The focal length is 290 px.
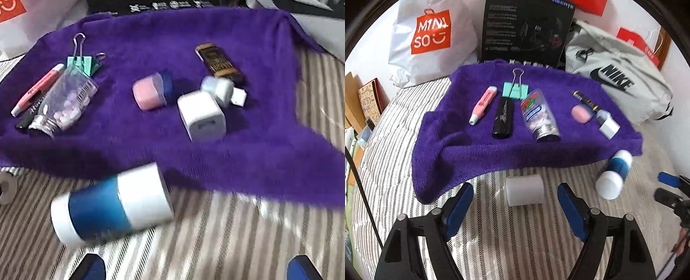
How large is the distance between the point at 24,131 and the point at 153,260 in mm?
206

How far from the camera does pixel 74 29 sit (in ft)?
1.184

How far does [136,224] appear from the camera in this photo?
0.554ft

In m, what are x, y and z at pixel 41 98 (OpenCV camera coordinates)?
(-0.147, -0.051, 0.299)

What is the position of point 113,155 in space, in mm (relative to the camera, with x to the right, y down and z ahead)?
(-41, 10, 193)

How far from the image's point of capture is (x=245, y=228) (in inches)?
6.60

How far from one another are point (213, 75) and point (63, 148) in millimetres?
148

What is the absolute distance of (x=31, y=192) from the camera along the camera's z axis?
232 mm

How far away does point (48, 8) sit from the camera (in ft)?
1.277

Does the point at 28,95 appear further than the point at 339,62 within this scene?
Yes

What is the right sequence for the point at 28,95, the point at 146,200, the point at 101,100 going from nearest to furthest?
the point at 146,200 → the point at 101,100 → the point at 28,95

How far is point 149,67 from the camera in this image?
11.90 inches

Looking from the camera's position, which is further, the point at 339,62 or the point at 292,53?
the point at 339,62

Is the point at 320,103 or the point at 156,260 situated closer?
the point at 156,260

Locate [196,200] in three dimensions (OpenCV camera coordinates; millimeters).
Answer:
(16, 41, 189)

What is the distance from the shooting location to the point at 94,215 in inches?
6.48

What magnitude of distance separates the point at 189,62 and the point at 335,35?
14.9 cm

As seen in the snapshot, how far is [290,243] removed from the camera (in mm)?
154

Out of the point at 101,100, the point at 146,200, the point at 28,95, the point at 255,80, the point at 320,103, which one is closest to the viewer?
the point at 146,200

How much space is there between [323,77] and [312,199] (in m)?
0.144

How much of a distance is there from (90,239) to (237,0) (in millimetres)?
381

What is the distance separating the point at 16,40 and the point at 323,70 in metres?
0.453

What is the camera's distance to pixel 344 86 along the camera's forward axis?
9.22 inches
